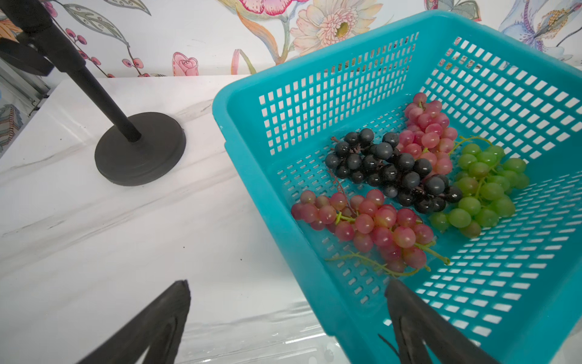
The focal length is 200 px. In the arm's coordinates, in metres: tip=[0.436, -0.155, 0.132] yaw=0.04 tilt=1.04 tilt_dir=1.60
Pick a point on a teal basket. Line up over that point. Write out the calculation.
Teal basket: at (506, 292)
Where the gripper would land: (286, 305)
Error right in the image ≈ 0.141 m
Error up in the image ≈ 0.002 m
Image right, in the arm's axes = (cos(yaw), sin(yaw)) = (cos(0.04), sin(0.04)) = (0.999, 0.040)
Image up, in the arm's axes = (-sin(yaw), cos(yaw)) = (-0.040, 0.999)
Move = error right · image right + error up · image up = 0.141 · (0.999, 0.040) + 0.002 · (-0.040, 0.999) = (0.141, 0.008) m
New position = tip + move = (0.436, -0.155) + (0.141, 0.008) = (0.577, -0.147) m
Distance to move = √(0.141² + 0.008²) = 0.141 m
Lined up already (within 0.02 m)? 0.141 ≥ 0.02, so no
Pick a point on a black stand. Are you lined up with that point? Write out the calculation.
Black stand: at (140, 148)
Where the gripper would land: (286, 305)
Error right in the image ≈ -0.189 m
Error up in the image ≈ 0.164 m
Image right, in the arm's axes = (cos(yaw), sin(yaw)) = (cos(0.04), sin(0.04)) = (0.999, 0.040)
Image up, in the arm's axes = (-sin(yaw), cos(yaw)) = (-0.040, 0.999)
Move = error right · image right + error up · image up = -0.189 · (0.999, 0.040) + 0.164 · (-0.040, 0.999) = (-0.195, 0.156) m
New position = tip + move = (0.436, -0.155) + (-0.195, 0.156) = (0.241, 0.001) m
Distance to move = √((-0.195)² + 0.156²) = 0.250 m
Lined up (within 0.02 m)? 0.250 ≥ 0.02, so no
